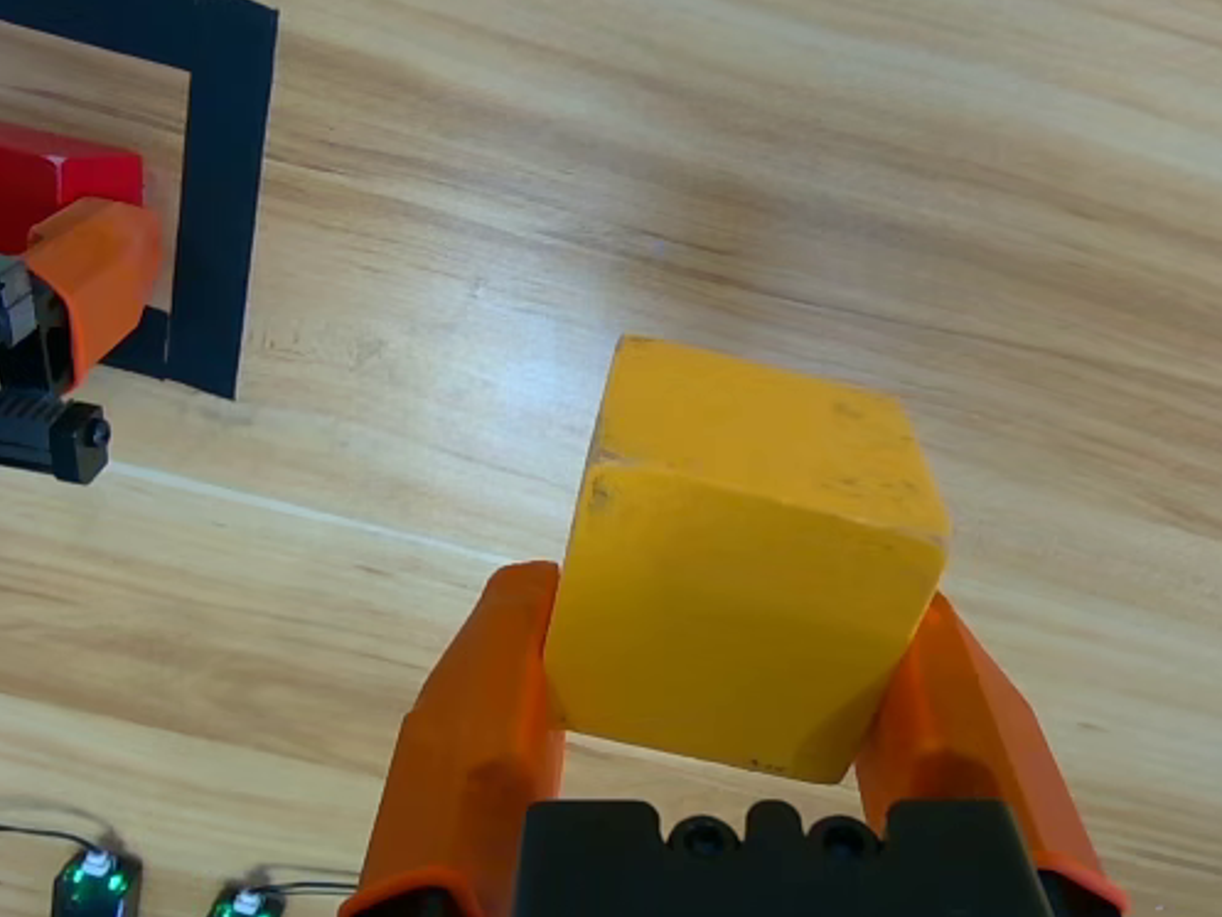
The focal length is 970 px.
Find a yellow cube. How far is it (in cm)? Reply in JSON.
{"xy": [758, 547], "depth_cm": 11.0}
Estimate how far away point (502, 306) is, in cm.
26.2
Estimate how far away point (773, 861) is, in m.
0.08
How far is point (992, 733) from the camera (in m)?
0.10
